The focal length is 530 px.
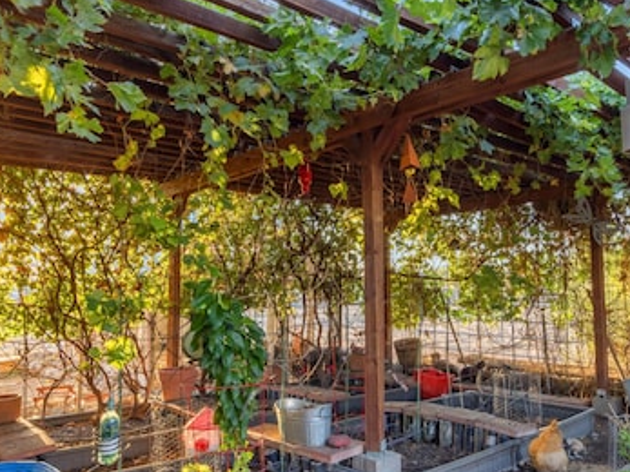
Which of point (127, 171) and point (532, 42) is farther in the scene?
point (127, 171)

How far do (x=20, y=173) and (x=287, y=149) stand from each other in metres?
2.75

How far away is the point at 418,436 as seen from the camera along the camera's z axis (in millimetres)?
4772

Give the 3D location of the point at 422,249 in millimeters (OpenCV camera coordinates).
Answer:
(1498, 198, 7357)

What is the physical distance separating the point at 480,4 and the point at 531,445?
311cm

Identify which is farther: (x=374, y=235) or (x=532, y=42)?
(x=374, y=235)

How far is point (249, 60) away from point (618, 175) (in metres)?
3.21

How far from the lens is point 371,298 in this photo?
369cm

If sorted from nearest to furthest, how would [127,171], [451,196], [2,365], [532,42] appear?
[532,42], [451,196], [127,171], [2,365]

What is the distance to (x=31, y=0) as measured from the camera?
1.14 meters

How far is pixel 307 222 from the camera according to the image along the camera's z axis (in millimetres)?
6514

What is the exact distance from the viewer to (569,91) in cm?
346

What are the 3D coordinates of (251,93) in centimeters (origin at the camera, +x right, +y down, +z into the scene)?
(-34, -77, 295)

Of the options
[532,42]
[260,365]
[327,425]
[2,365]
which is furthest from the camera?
[2,365]

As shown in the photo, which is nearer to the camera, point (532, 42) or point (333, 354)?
point (532, 42)

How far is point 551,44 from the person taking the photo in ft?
8.61

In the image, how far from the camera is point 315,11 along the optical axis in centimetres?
253

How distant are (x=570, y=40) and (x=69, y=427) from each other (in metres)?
5.34

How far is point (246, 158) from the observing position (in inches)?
187

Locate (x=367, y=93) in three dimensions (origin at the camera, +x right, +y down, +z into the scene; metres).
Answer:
(0.33, -0.88, 3.35)

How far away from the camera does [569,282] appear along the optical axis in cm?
622

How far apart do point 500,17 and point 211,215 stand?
4.53m

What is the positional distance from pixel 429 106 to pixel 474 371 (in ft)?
14.0
